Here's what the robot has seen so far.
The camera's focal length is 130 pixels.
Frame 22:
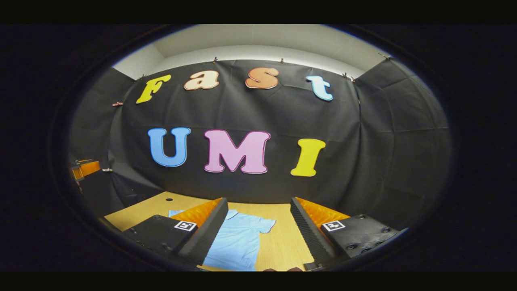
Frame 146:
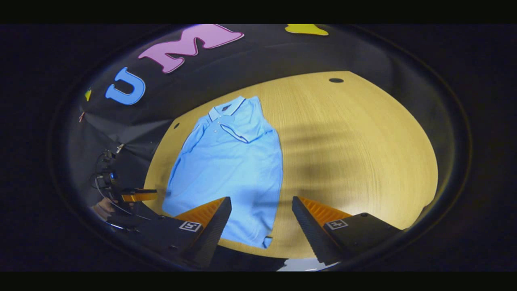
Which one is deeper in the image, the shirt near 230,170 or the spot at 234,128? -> The spot at 234,128
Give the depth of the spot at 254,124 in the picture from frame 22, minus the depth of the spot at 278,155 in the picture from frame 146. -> 437 mm
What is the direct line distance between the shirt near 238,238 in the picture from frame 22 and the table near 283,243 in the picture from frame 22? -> 197 mm
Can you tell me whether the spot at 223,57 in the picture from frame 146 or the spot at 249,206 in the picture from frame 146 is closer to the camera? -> The spot at 249,206 in the picture from frame 146
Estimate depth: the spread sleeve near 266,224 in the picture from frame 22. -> 544 mm
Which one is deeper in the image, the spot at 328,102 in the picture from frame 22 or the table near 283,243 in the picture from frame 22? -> The spot at 328,102 in the picture from frame 22
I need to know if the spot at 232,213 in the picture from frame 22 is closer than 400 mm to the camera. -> Nope
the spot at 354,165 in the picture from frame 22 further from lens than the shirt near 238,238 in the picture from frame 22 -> Yep
